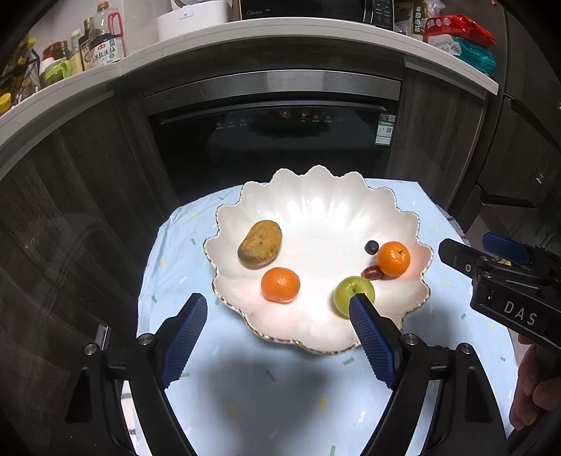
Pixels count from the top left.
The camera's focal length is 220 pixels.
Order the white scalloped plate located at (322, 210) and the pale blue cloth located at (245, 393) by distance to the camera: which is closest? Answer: It's the pale blue cloth.
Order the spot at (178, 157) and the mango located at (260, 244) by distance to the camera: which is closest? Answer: It's the mango located at (260, 244).
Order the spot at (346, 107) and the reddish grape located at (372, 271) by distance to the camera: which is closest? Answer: It's the reddish grape located at (372, 271).
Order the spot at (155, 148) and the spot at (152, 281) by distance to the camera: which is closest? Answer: It's the spot at (152, 281).
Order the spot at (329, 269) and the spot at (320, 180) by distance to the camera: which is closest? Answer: It's the spot at (329, 269).
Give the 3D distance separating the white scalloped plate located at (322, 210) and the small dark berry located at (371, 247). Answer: Best guess: 0.100 m.
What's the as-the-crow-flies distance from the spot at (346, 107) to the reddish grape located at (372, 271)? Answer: They're about 0.356 m apart.
